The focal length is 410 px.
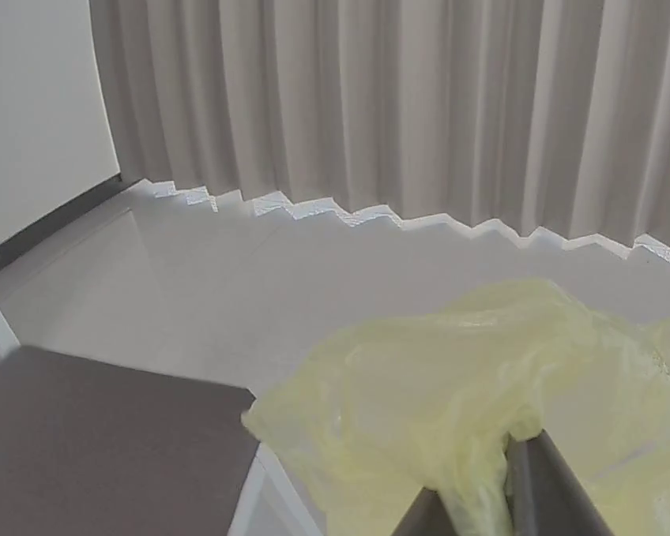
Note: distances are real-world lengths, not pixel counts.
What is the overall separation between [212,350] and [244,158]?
81.8cm

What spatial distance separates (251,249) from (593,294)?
1.16m

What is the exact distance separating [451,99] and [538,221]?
531mm

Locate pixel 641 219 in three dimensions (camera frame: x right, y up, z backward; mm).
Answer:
(984, 143, -1074)

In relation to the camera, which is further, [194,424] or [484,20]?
[484,20]

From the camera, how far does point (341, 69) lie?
4.101 feet

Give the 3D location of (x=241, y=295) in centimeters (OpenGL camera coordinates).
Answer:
(-28.9, -8.6, -131.8)

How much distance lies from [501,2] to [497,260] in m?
0.80

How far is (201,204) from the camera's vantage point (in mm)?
1903

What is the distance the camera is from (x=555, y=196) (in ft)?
3.92

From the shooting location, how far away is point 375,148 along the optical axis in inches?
56.75

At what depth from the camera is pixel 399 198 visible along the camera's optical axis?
1448 mm

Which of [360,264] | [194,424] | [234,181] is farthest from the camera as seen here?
[234,181]

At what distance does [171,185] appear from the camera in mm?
2019

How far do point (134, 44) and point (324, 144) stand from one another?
0.94 metres

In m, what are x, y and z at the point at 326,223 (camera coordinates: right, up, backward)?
(-0.034, 0.168, -1.594)

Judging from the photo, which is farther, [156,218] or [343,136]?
[156,218]

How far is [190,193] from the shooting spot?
6.548 feet

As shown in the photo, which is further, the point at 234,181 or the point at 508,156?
the point at 234,181

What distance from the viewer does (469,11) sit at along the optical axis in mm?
982

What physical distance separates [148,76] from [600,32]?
172.8cm

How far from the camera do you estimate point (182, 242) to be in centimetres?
164.1

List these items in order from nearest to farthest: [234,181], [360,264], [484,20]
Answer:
1. [484,20]
2. [360,264]
3. [234,181]
